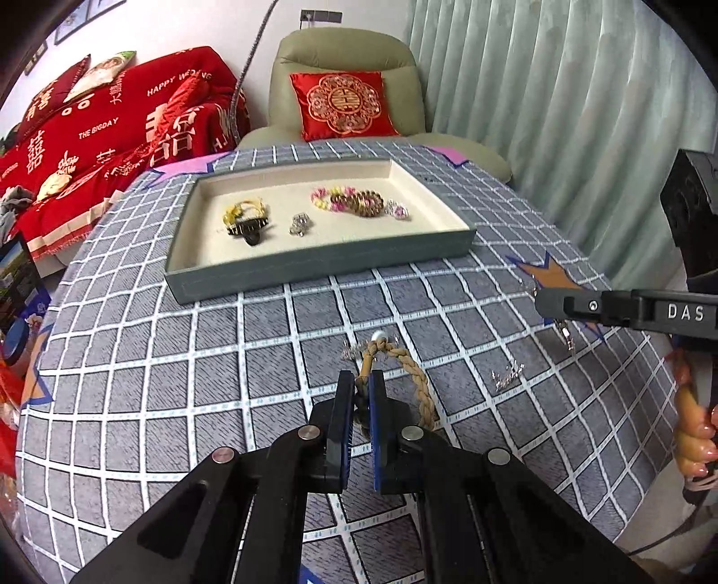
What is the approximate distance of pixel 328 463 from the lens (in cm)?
6.9

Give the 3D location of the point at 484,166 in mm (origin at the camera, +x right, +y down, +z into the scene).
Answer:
(435, -499, 825)

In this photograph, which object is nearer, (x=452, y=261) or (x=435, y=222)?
(x=452, y=261)

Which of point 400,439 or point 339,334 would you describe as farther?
point 339,334

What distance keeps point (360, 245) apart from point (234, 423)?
0.159 metres

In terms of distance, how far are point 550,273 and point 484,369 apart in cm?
19.6

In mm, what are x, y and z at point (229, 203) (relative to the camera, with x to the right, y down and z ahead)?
(-169, -132, 306)

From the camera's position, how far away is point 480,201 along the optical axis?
39.8 cm

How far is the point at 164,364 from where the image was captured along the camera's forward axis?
0.526 ft

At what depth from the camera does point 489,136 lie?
951 millimetres

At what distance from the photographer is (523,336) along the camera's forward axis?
21.3 cm

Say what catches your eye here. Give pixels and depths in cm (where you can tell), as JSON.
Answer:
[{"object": "braided tan bracelet", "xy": [414, 377]}, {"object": "checked grey tablecloth", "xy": [148, 359], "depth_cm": 15.9}]

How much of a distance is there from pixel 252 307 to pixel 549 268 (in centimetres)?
34.3

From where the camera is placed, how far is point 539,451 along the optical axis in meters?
0.144

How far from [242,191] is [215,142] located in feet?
2.087

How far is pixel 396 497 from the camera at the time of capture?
12.6 centimetres

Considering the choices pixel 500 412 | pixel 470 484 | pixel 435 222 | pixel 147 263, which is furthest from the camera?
pixel 435 222

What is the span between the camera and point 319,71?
90.9 cm
